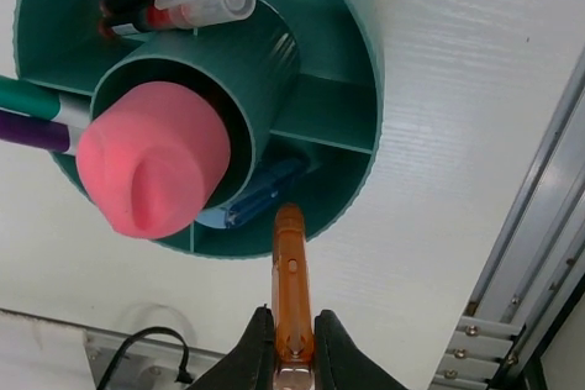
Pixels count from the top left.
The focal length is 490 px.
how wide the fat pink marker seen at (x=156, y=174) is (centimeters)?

Approx. 4.8cm

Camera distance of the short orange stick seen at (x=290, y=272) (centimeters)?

Approx. 14.2cm

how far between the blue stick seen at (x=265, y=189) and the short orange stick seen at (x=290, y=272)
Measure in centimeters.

Approx. 9.3cm

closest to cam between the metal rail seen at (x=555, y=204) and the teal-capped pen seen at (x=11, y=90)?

The teal-capped pen

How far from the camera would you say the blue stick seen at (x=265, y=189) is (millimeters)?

Approx. 227mm

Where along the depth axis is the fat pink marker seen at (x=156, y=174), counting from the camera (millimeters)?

Approx. 140mm

